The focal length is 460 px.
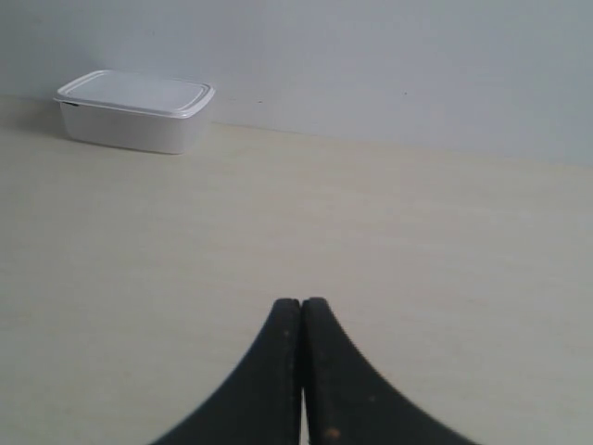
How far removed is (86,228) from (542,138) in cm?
61.2

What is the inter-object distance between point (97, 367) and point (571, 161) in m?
0.68

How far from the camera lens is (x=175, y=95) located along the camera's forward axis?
0.62 meters

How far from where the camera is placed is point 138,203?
50.3cm

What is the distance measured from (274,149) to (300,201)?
13.5cm

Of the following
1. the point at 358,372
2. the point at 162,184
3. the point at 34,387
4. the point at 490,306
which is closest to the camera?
the point at 358,372

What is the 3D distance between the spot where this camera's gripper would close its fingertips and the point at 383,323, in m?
0.29

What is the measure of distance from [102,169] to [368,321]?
0.37 m

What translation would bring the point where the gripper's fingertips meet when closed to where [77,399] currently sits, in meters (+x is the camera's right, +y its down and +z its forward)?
(-0.147, 0.096, 0.187)

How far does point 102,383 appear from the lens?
12.55 inches

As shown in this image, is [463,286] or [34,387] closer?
[34,387]

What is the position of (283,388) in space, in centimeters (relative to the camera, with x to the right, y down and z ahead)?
(-0.2, 3.1, 7.6)

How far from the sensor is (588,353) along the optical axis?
38.2cm

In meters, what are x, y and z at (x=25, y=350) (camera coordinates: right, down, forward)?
(-0.195, 0.106, 0.333)

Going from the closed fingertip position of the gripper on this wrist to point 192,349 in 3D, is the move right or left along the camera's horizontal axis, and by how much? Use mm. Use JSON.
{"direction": "left", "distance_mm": 80}

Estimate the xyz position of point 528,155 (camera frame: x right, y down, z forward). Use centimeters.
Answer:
(34.5, -7.2, 68.1)

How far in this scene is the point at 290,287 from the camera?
1.359ft

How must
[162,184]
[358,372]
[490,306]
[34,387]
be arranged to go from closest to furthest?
[358,372], [34,387], [490,306], [162,184]

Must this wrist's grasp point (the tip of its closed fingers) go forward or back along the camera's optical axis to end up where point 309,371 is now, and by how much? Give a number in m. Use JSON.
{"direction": "back", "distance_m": 0.027}

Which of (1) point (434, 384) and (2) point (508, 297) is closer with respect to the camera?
(1) point (434, 384)

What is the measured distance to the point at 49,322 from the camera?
357mm

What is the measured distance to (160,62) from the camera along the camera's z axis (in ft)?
2.16

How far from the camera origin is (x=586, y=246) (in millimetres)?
517

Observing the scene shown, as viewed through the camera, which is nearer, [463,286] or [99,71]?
[463,286]

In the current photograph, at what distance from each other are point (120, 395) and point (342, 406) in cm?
29.0

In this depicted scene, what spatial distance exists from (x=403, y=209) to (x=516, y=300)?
0.16 meters

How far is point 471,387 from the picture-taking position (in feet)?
1.12
